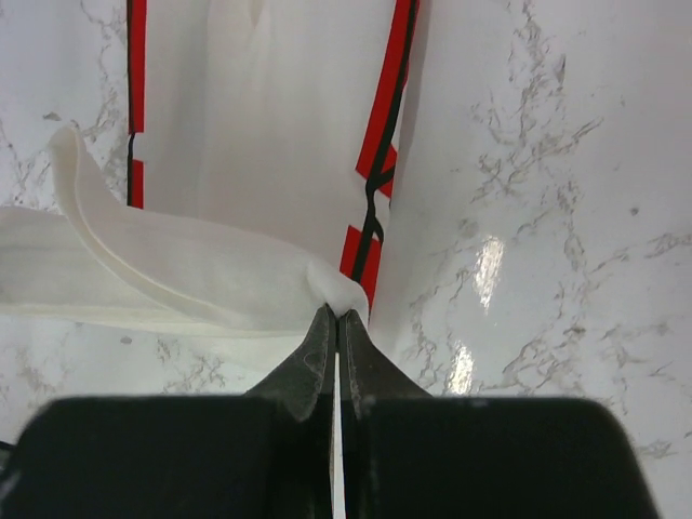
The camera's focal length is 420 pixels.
| sensor-to-pixel x=546, y=375 distance (centimeters) | 28.1 |
| 3D dist pixel x=293, y=102 to pixel x=390, y=38 (centimeters) | 7.3 |
| farther item, pixel x=74, y=230 vs pixel x=350, y=107 | pixel x=350, y=107 |
| line length pixel x=105, y=230 to pixel x=546, y=375 (centimeters) | 27.2 |
| nearest pick (pixel x=390, y=38, pixel x=105, y=230) | pixel x=105, y=230 |
